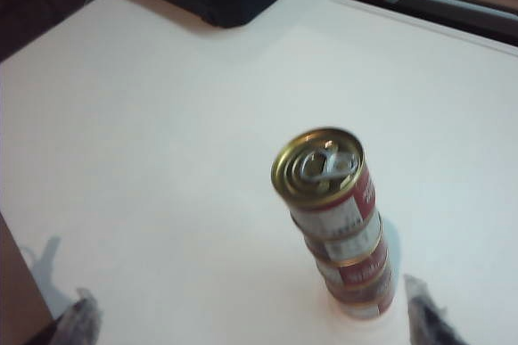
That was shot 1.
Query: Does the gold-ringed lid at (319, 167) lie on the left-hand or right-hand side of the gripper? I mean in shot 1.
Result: right
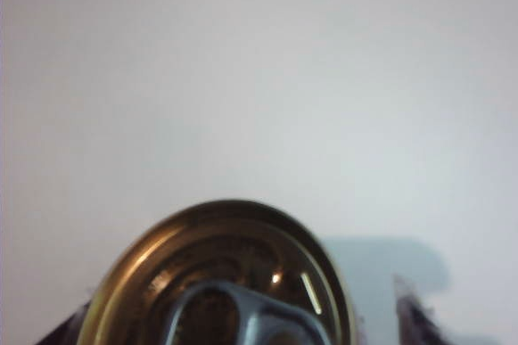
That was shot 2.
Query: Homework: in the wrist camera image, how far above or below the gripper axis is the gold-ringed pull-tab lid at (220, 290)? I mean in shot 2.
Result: up 0.7 inches
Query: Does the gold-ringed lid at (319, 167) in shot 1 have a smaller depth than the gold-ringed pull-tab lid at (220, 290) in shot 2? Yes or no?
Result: no
